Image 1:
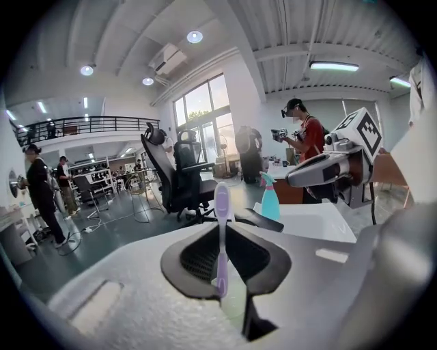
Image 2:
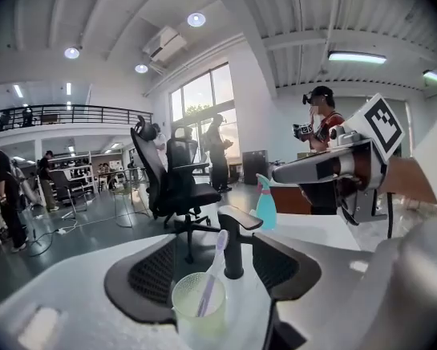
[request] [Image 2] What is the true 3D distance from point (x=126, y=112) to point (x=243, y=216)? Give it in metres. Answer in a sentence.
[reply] In the real scene, point (x=126, y=112) and point (x=243, y=216) are separated by 6.4 metres, point to point.
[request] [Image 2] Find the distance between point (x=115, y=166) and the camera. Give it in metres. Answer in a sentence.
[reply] The scene depth at point (x=115, y=166) is 4.5 metres.
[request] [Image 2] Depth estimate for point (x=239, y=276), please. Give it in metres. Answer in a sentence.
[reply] Relative to the camera, point (x=239, y=276) sits at a depth of 0.2 metres.
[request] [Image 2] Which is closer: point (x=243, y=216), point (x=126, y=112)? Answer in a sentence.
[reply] Comparing point (x=243, y=216) and point (x=126, y=112), the smaller distance from the camera belongs to point (x=243, y=216).
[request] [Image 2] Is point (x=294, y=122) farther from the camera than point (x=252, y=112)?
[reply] No.
